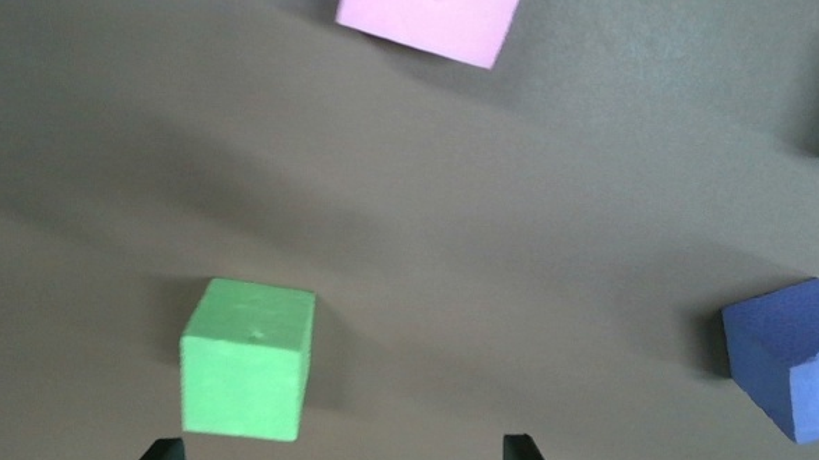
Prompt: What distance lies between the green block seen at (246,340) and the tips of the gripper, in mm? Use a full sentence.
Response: The green block seen at (246,340) lies roughly 115 millimeters from the fingertips.

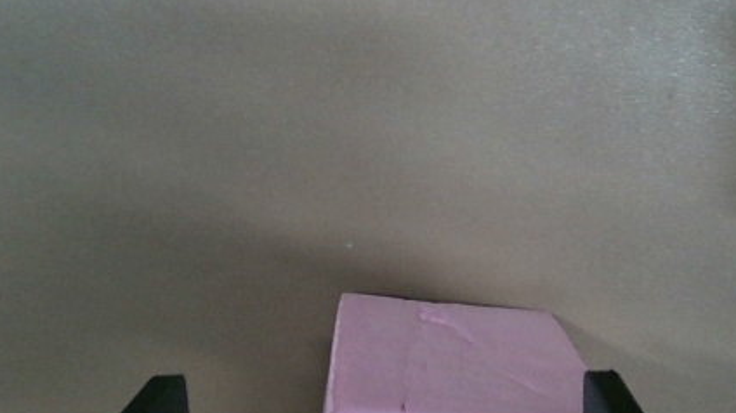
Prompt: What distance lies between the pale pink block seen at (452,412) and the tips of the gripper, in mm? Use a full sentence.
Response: The pale pink block seen at (452,412) lies roughly 27 millimeters from the fingertips.

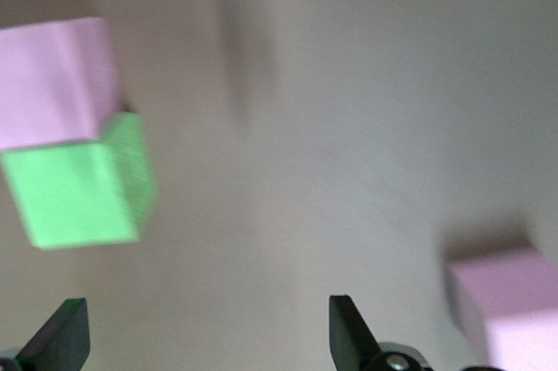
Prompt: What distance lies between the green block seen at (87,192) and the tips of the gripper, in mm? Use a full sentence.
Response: The green block seen at (87,192) lies roughly 98 millimeters from the fingertips.

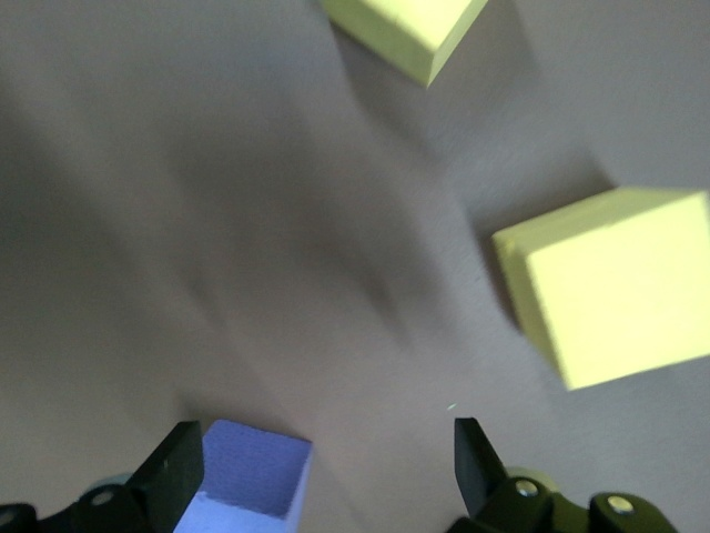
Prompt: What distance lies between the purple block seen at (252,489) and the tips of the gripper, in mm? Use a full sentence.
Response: The purple block seen at (252,489) lies roughly 72 millimeters from the fingertips.

